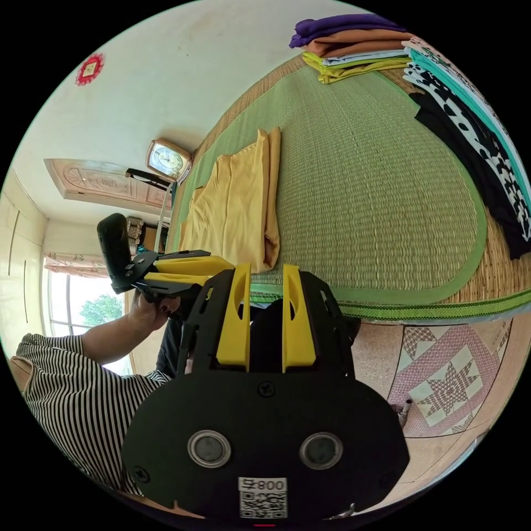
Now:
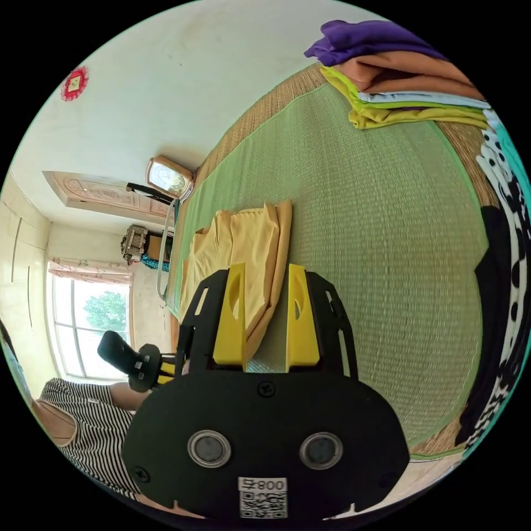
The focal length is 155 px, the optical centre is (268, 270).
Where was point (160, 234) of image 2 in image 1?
[155, 225]
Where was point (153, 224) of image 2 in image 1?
[149, 215]
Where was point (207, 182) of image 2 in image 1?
[206, 155]
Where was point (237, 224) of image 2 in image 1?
[235, 160]
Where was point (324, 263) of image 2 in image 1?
[306, 148]
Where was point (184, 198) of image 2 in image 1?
[182, 180]
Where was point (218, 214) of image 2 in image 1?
[219, 158]
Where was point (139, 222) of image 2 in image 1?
[135, 213]
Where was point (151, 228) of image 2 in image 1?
[147, 219]
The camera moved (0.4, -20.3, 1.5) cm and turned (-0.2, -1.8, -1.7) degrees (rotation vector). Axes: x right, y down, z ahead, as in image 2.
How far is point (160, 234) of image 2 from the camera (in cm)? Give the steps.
Same point in image 1: (155, 225)
Lens distortion: too large to triangulate
Depth by eye ≈ 220.3 cm
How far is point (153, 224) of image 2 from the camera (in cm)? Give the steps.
Same point in image 1: (149, 215)
Lens distortion: too large to triangulate
Depth by eye ≈ 184.8 cm
